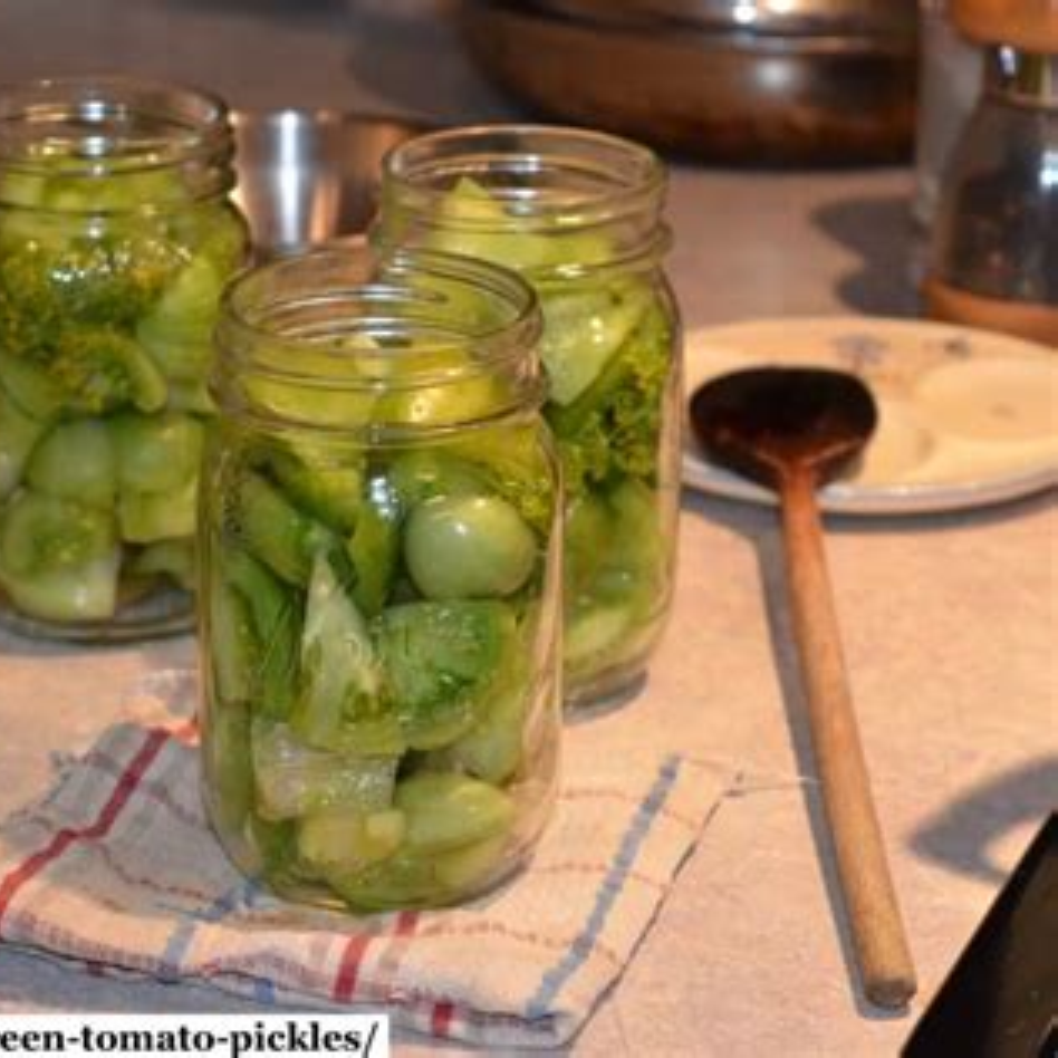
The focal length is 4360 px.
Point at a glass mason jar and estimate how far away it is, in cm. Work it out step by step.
Pixel: (380, 577)
Edges: (380, 256), (380, 905)
Span in pixels = 905 - 256 = 649 px
Physical span: about 16.8 cm
Depth = focal length * physical span / span in pixels = 4360 * 16.8 / 649 = 112.9 cm
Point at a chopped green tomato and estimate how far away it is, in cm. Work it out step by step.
Pixel: (339, 677)
Edges: (316, 560), (356, 751)
Span in pixels = sqrt((356 - 316)^2 + (751 - 560)^2) = 195 px
Physical span: about 5.0 cm
Depth = focal length * physical span / span in pixels = 4360 * 5.0 / 195 = 111.8 cm
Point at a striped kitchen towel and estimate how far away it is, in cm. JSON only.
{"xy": [266, 949], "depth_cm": 111.5}
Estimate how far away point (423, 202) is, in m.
1.244
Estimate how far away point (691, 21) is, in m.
1.685
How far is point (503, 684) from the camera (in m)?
1.133
